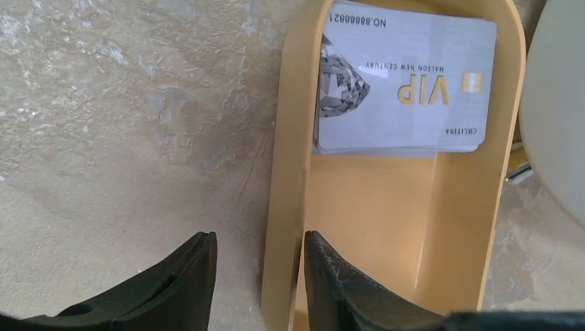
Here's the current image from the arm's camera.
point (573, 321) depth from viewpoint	3.3 cm
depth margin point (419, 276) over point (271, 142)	4.1 cm
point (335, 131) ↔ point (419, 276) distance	11.8 cm
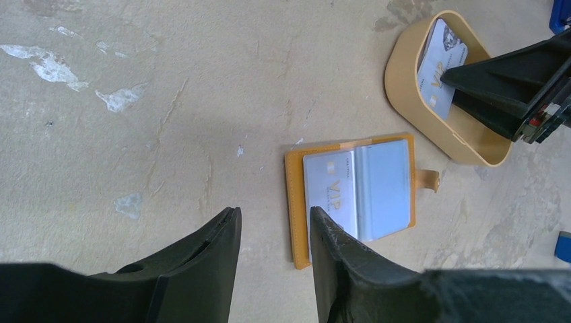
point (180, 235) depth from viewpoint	21.0 cm
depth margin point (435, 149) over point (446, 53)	5.5 cm
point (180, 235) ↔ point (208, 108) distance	9.4 cm
